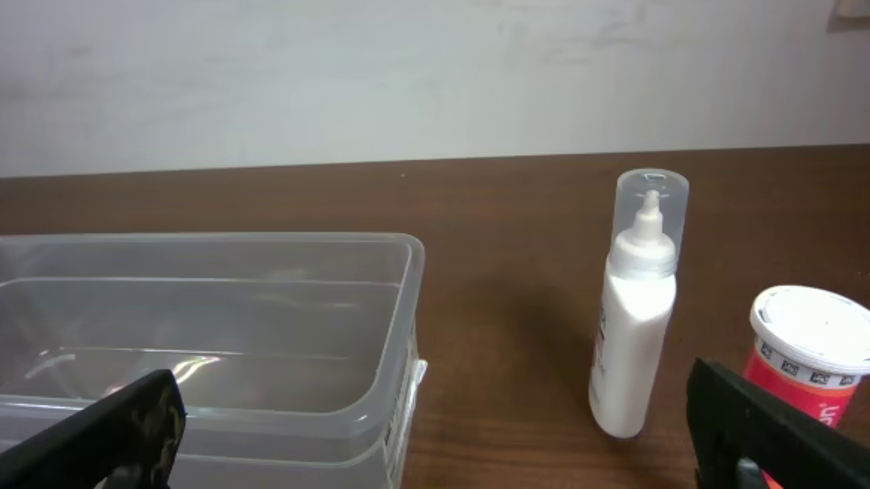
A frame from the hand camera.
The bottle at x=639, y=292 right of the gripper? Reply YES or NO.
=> YES
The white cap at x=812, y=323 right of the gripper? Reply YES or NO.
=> YES
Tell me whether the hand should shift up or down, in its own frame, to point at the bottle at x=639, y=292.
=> down
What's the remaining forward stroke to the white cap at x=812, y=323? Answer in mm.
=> ~82 millimetres
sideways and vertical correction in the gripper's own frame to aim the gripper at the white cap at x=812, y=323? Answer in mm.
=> right by 154 millimetres, down by 44 millimetres
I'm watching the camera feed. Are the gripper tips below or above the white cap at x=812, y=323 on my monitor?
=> below
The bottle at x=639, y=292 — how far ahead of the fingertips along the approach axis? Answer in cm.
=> ~11.6 centimetres
